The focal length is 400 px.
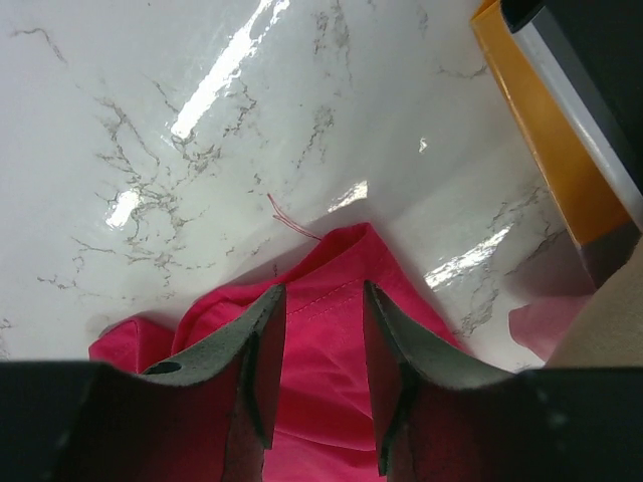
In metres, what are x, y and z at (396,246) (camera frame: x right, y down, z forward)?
(0.029, 0.002, 0.164)

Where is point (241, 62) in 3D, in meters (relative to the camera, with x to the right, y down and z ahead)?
(-0.027, -0.057, 0.124)

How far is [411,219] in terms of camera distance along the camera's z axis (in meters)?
0.155

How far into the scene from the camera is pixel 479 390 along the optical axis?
0.042m

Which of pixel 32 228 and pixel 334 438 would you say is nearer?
pixel 32 228

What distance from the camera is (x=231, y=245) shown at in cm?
17.1

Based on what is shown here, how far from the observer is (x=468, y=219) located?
153 millimetres

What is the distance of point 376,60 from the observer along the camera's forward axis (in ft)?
0.394

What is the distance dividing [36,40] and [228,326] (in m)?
0.113

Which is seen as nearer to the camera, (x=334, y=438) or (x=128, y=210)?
(x=128, y=210)

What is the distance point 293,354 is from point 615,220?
0.495 feet

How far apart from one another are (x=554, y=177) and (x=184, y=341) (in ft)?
0.588

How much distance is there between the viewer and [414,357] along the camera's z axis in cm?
8.1

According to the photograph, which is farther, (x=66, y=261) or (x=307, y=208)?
(x=66, y=261)

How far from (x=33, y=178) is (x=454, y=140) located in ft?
0.540

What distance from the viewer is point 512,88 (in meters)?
0.103

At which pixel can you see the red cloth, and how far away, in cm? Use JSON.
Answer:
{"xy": [322, 350], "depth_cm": 19.8}

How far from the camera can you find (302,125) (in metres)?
0.135
